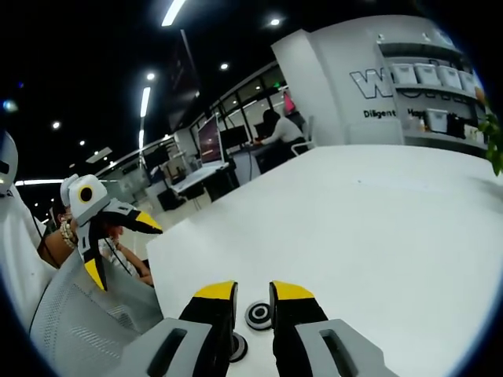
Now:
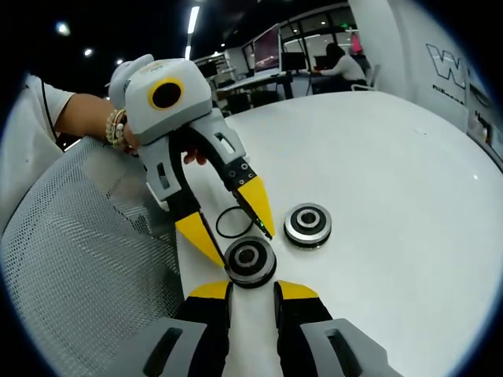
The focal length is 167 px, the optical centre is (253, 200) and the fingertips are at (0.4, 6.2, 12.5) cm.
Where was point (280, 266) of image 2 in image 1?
[250, 344]
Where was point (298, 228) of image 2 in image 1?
[254, 320]
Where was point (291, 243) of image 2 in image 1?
[252, 329]
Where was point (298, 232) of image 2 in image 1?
[255, 323]
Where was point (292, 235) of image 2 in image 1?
[251, 324]
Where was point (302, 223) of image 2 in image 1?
[256, 316]
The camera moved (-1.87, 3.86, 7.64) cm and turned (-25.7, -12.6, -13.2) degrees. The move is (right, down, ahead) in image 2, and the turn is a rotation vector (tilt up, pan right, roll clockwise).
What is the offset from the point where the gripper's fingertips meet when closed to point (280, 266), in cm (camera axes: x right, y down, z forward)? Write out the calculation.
In image 1: (250, 344)
Lens distortion: too large to triangulate
Estimated depth ≈ 13.2 cm
Right of the camera ≈ 2.3 cm
Down from the camera ≈ 5.6 cm
From the fingertips = (right, down, depth) - fingertips = (2.3, 5.6, 13.2) - (0.4, 6.2, 12.5) = (1.9, -0.6, 0.7) cm
Between the fingers? maybe
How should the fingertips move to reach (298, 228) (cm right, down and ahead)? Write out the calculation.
In image 1: (254, 320)
Lens distortion: too large to triangulate
Estimated depth ≈ 13.5 cm
Right of the camera ≈ 3.7 cm
Down from the camera ≈ 2.4 cm
From the fingertips = (right, down, depth) - fingertips = (3.7, 2.4, 13.5) - (0.4, 6.2, 12.5) = (3.3, -3.8, 1.0) cm
Between the fingers? no
